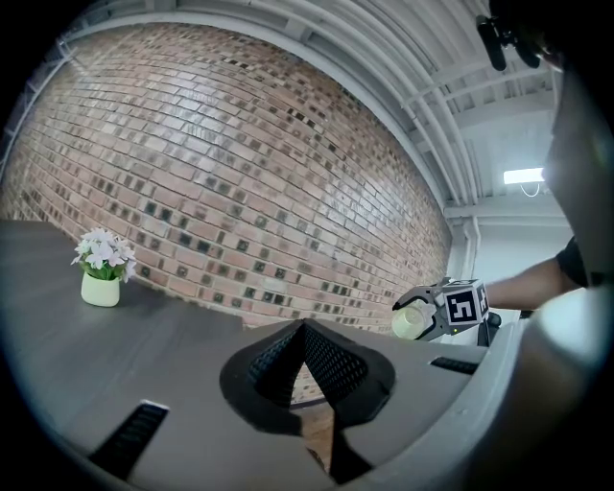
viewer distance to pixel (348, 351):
2.4 inches
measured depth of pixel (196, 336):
12.8 inches
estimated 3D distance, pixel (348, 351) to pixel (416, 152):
78.9 inches
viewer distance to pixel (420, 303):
10.5 inches
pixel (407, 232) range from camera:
44.4 inches
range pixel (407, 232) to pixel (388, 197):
16.0 inches
